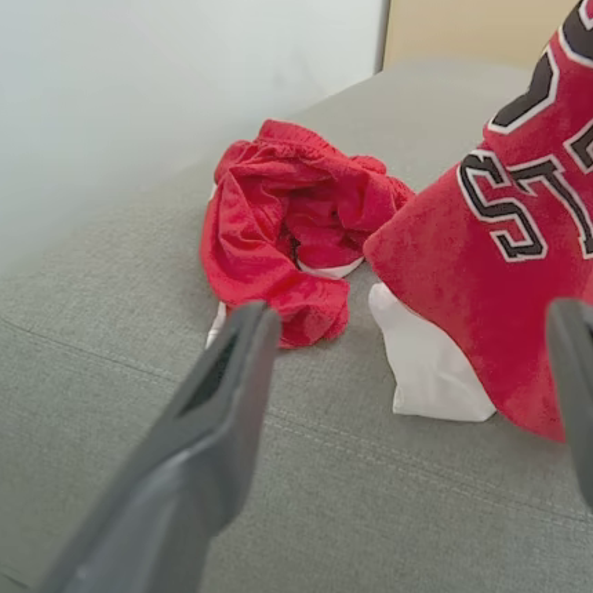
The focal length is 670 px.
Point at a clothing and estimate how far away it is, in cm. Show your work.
Pixel: (305, 199)
Opposite edges: (213, 193), (355, 266)
Span in pixels = √((355 - 213)² + (266 - 193)²) = 160 px
Physical span ≈ 11.1 cm
Depth = focal length × physical span / span in pixels = 670 × 11.1 / 160 = 46.5 cm
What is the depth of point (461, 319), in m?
0.351
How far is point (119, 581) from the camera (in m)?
0.065
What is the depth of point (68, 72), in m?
0.774
